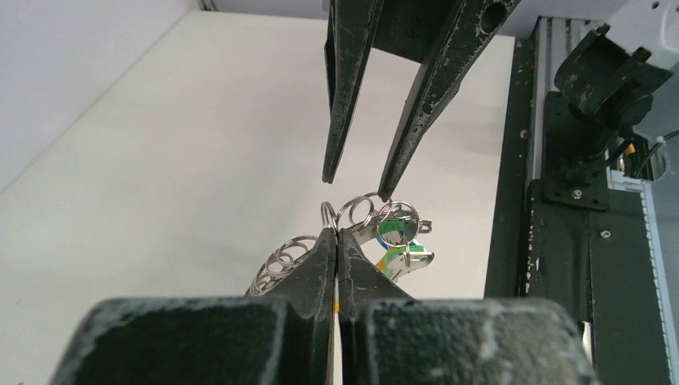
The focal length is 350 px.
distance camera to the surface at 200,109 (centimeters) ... 58.8
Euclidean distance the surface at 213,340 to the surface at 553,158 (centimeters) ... 49.5
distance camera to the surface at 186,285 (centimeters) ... 40.7
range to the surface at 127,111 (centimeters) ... 60.7
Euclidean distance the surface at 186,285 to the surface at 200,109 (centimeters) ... 31.6
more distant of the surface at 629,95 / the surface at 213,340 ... surface at 629,95
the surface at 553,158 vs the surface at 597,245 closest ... surface at 597,245
